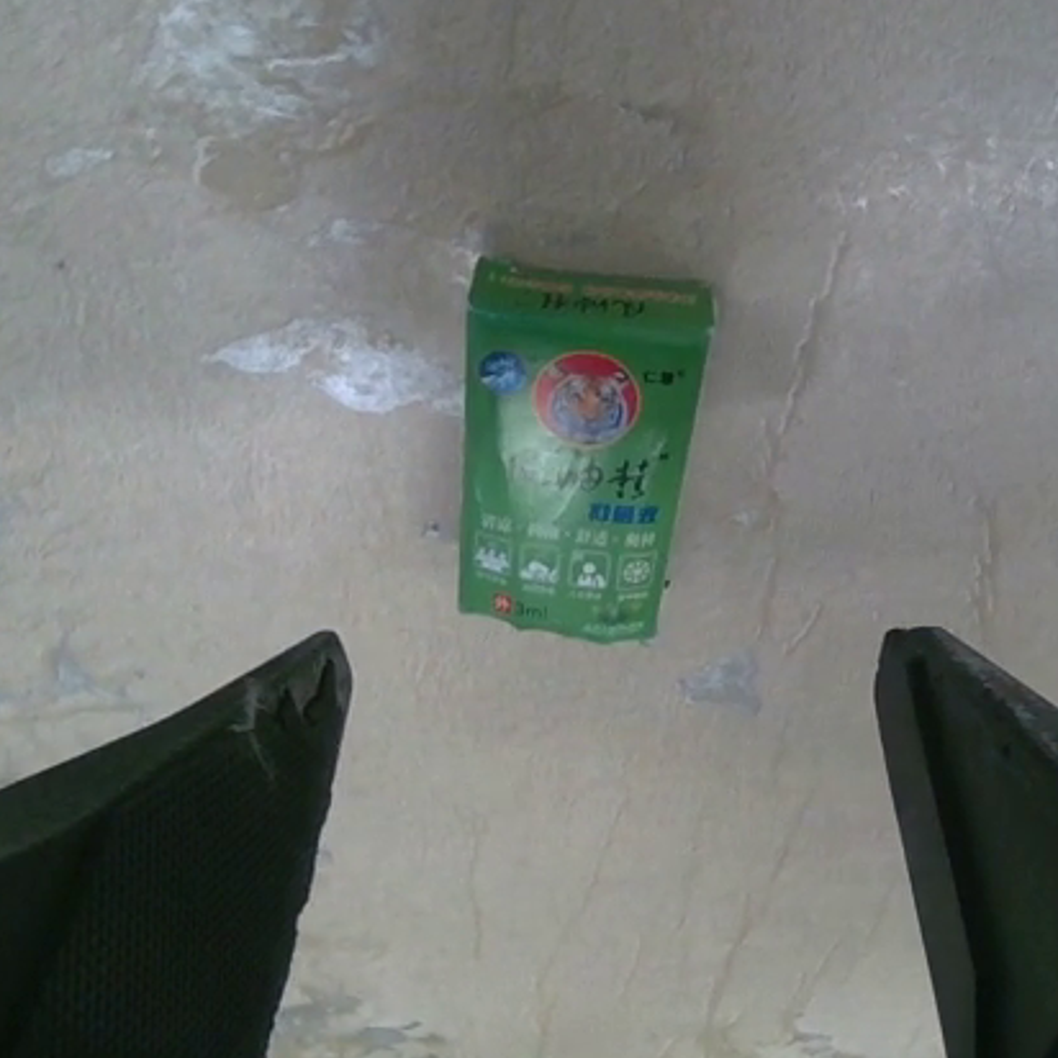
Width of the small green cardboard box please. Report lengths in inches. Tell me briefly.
Looks like 1.3 inches.
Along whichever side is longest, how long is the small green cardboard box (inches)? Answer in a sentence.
It's about 2.3 inches long.
